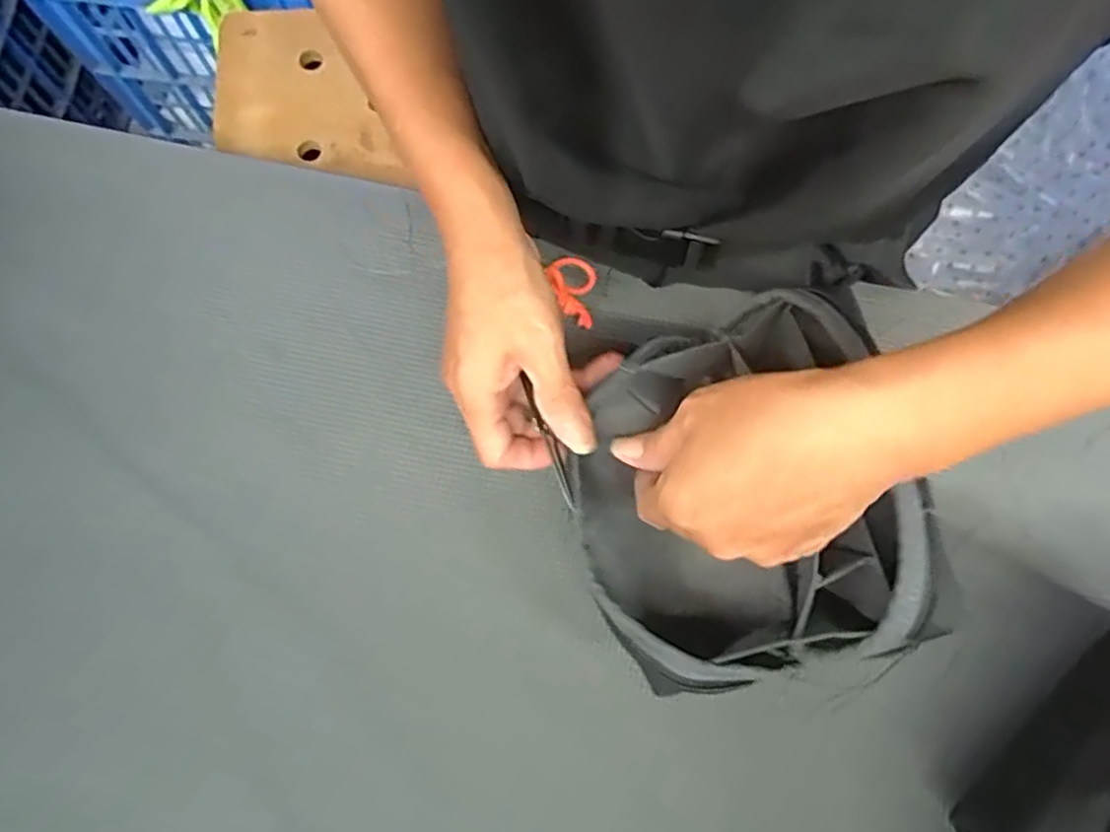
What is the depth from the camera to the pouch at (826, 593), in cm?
30.2
